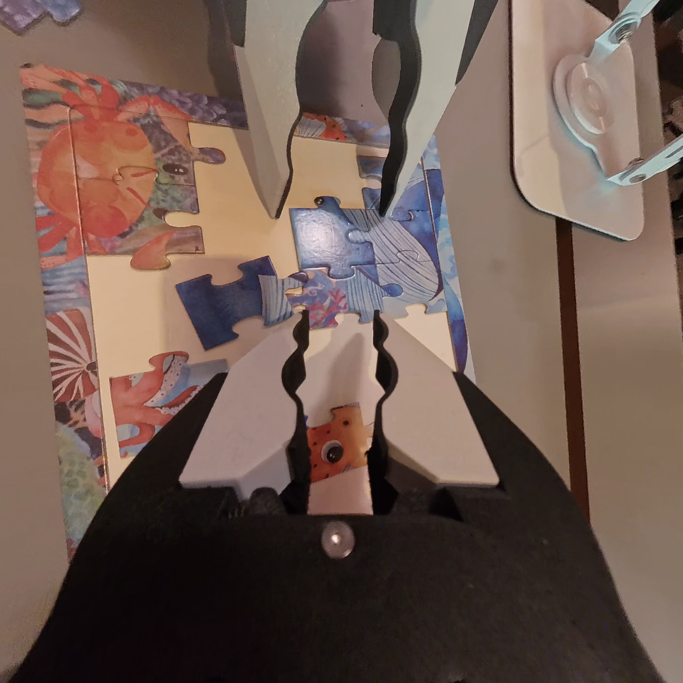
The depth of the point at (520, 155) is 22 centimetres.
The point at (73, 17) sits 13 centimetres from the camera.
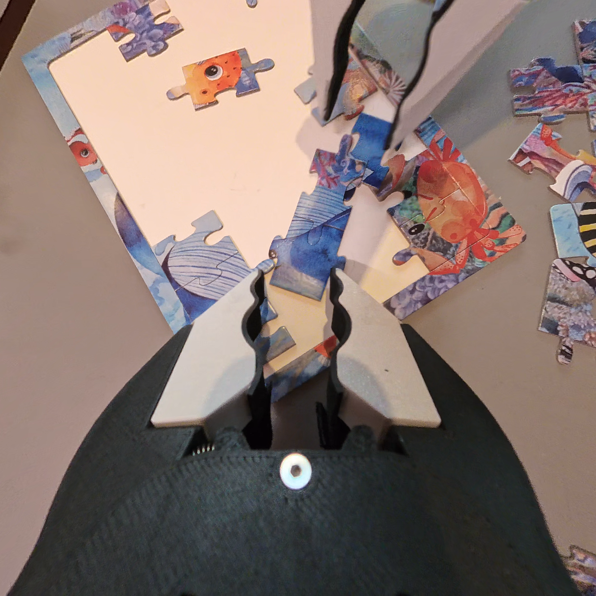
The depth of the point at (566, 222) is 16 centimetres.
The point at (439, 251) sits 16 centimetres from the camera.
